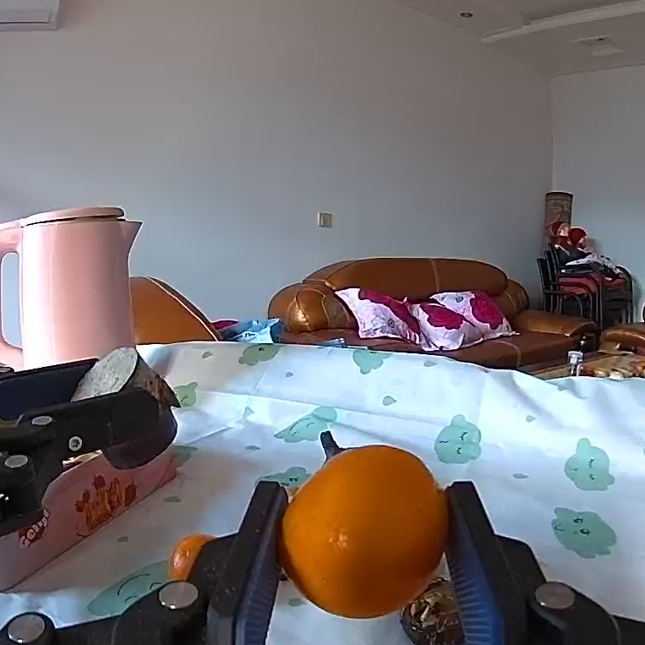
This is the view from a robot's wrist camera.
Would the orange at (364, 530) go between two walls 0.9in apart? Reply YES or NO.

NO

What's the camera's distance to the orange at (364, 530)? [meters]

0.096m

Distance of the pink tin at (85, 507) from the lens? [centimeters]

29.5cm

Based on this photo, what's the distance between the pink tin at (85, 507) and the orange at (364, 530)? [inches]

10.9in

